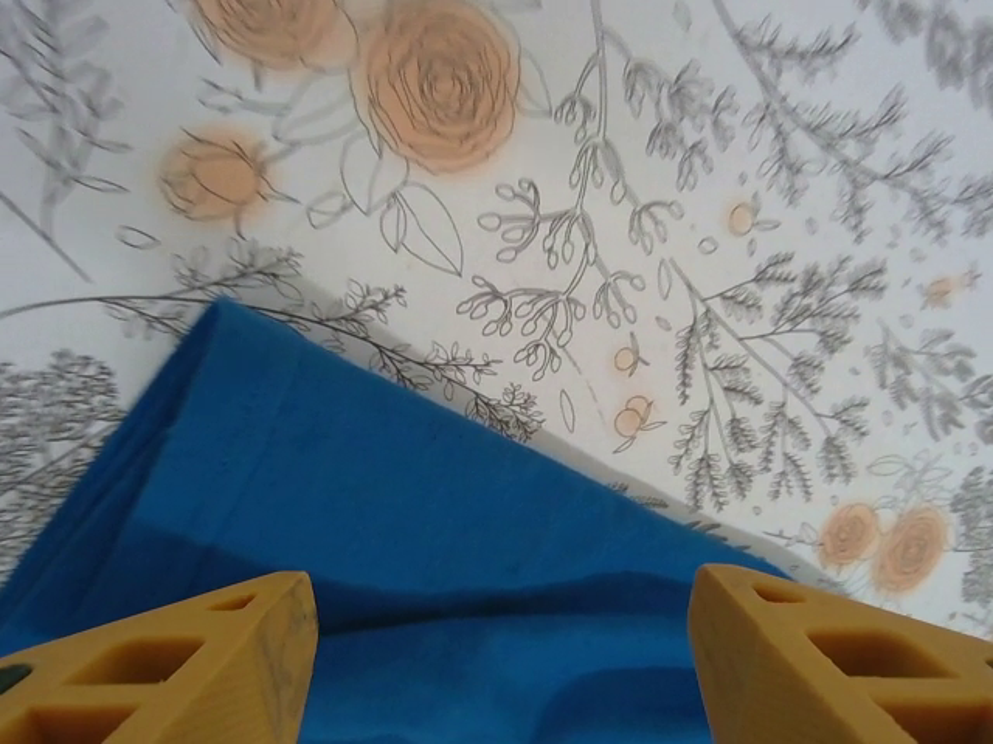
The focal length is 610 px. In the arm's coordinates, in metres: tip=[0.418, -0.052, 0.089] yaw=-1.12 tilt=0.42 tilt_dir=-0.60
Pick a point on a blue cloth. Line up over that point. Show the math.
Blue cloth: at (501, 597)
Where the gripper would land: (408, 457)
Gap right in the picture ≈ 0.024 m
Gap up in the picture ≈ -0.046 m
Picture right, in the arm's axes = (cos(yaw), sin(yaw)) = (cos(-1.12), sin(-1.12)) = (0.436, -0.900)
Picture up, in the arm's axes = (-sin(yaw), cos(yaw)) = (0.900, 0.436)
Move = gap right × picture right + gap up × picture up = 0.024 × (0.436, -0.900) + (-0.046) × (0.900, 0.436) = (-0.031, -0.042) m
Target = tip + move = (0.418, -0.052) + (-0.031, -0.042) = (0.387, -0.094) m
Length of the move = √((-0.031)² + (-0.042)²) = 0.052 m
Lined up already (within 0.02 m)? 0.052 ≥ 0.02, so no
